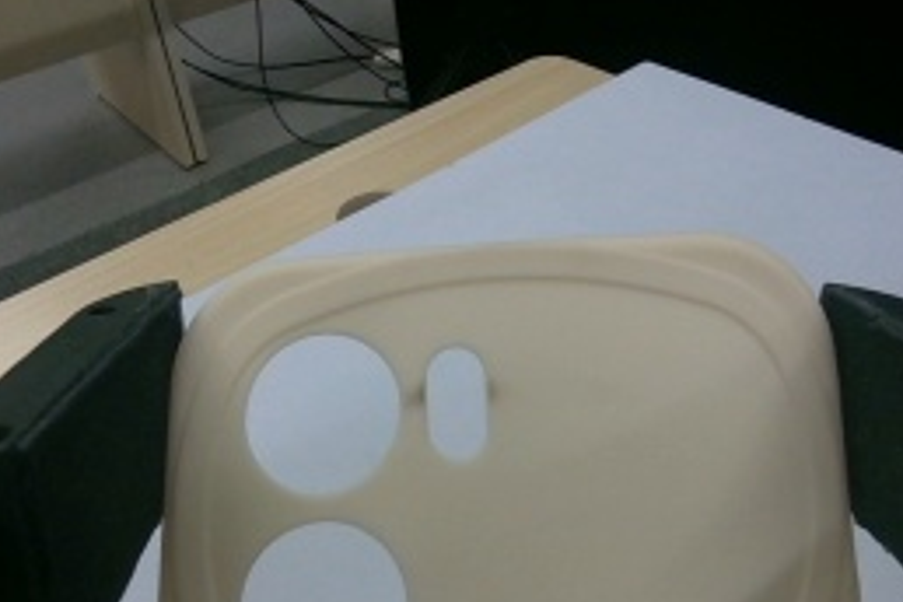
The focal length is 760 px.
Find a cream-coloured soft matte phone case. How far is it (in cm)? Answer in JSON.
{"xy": [607, 537], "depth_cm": 8.1}
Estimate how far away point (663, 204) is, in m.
0.43
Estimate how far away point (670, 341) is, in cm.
8.3
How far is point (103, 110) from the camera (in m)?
2.02
